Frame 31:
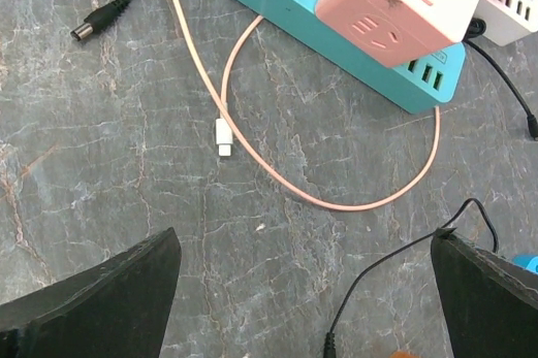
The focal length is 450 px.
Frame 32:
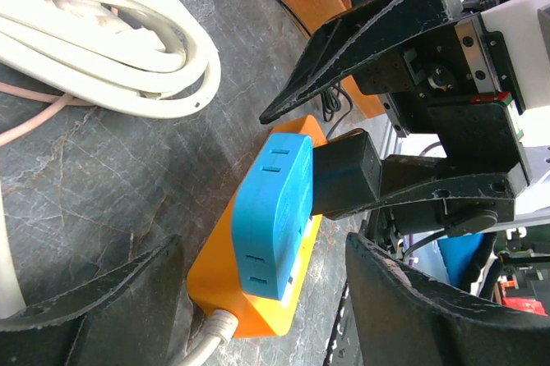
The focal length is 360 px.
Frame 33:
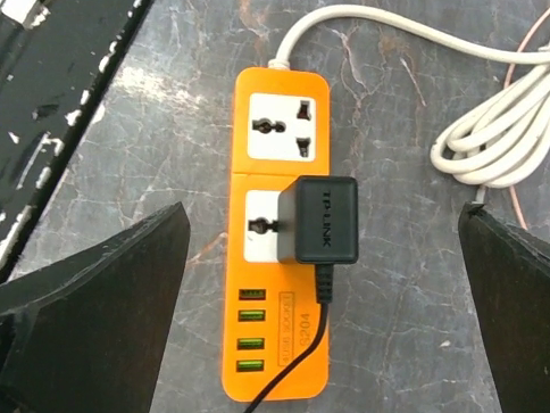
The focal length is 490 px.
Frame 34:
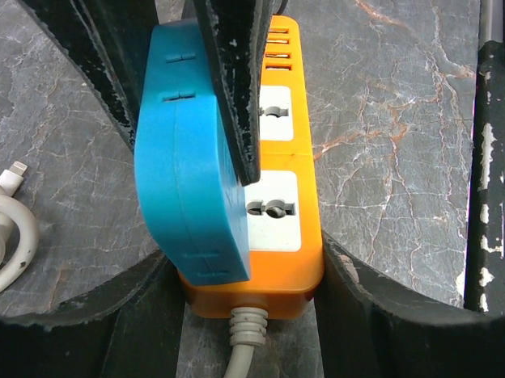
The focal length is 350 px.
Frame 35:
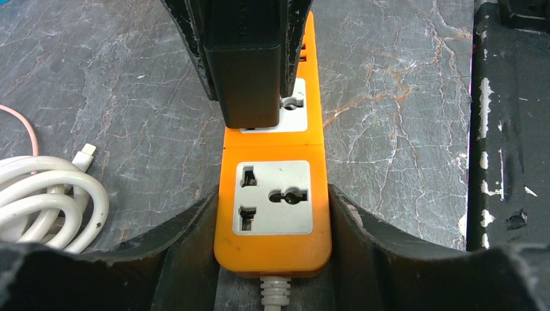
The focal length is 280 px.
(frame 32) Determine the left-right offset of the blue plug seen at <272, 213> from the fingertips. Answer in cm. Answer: right: 0.3 cm
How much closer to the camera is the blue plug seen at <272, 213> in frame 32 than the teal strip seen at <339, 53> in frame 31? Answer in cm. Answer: 15.0 cm
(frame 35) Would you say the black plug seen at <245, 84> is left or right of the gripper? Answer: left
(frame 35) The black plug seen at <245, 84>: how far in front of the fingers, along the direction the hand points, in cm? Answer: 0.9 cm
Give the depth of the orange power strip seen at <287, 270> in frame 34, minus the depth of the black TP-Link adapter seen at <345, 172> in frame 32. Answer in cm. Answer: -5.8 cm
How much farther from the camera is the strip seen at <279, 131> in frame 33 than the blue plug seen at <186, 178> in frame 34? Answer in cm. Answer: 18.3 cm
